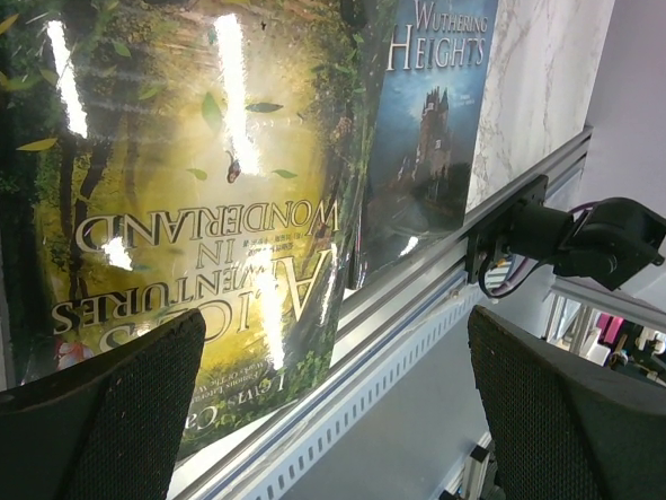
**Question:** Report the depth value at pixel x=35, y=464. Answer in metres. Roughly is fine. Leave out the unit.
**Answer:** 0.07

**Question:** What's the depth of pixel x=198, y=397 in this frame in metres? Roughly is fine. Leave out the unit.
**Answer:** 0.18

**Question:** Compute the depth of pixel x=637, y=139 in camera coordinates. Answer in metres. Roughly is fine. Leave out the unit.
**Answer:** 0.67

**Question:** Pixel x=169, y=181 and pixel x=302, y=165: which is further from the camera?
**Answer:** pixel x=302, y=165

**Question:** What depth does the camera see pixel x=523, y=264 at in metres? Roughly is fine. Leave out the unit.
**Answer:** 0.57

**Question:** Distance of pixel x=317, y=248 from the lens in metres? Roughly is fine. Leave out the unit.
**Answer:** 0.20

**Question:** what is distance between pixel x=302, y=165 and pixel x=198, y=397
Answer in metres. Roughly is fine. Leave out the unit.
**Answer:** 0.10

